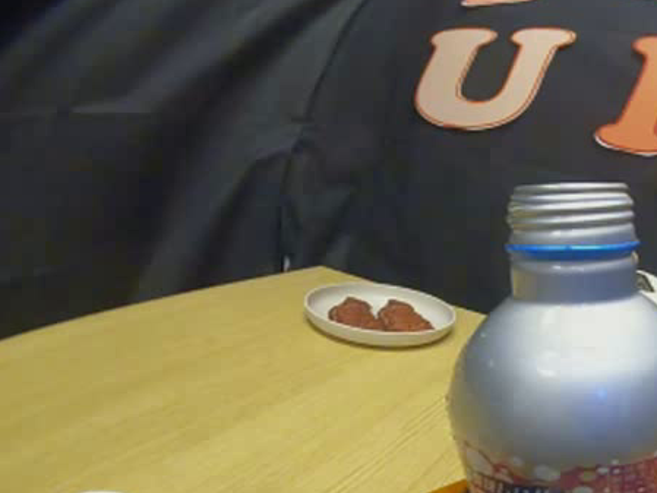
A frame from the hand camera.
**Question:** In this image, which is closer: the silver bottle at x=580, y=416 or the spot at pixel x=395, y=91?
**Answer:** the silver bottle at x=580, y=416

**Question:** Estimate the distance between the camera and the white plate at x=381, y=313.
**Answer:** approximately 0.721 m

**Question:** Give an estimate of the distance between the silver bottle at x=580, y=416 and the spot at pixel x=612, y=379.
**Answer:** approximately 0.011 m

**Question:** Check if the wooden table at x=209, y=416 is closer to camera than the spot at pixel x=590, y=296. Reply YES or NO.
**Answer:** NO

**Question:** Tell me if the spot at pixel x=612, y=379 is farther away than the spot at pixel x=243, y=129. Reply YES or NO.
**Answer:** NO

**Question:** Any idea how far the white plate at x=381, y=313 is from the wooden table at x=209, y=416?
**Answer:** approximately 0.373 m

